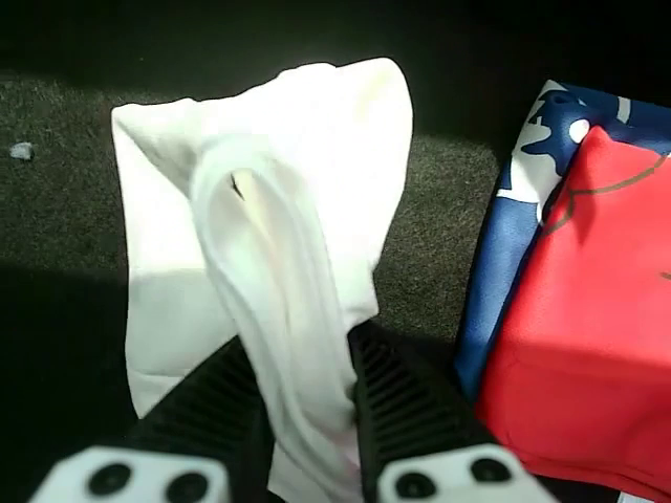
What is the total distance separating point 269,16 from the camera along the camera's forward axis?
8.94 inches

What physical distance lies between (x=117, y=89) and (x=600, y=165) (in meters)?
0.219

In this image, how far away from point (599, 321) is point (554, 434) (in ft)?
0.165

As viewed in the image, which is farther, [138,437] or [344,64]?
[344,64]

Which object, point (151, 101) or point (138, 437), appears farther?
point (151, 101)

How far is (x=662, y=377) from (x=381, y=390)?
15.4 cm

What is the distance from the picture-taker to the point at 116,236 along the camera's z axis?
237 mm

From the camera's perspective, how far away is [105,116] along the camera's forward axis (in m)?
0.232

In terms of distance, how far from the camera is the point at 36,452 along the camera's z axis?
9.82 inches

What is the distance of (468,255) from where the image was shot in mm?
237

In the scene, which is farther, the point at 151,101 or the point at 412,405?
the point at 151,101

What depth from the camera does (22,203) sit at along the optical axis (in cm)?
23.7

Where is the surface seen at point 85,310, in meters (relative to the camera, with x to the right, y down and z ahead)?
(-0.124, 0.033, 0.241)

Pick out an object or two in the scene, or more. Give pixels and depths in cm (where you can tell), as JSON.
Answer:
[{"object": "white shirt", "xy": [316, 157]}, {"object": "red shirt", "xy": [587, 315], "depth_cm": 19.6}]

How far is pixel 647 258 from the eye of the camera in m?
0.193

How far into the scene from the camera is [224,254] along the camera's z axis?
0.358ft

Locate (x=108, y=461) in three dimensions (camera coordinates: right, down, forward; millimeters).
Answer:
(-35, 34, 75)

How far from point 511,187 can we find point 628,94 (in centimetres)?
7.5
